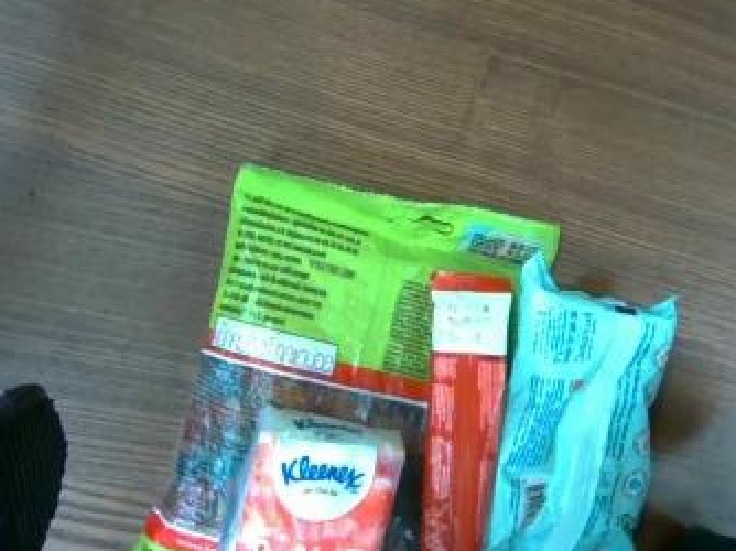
With the red packet at column 472, row 298 held fixed, is a leftward move what the gripper needs to line up with it? Reply YES or NO.
=> NO
Quick one: left or right to back the gripper off from the green packet at column 336, row 247?
=> right
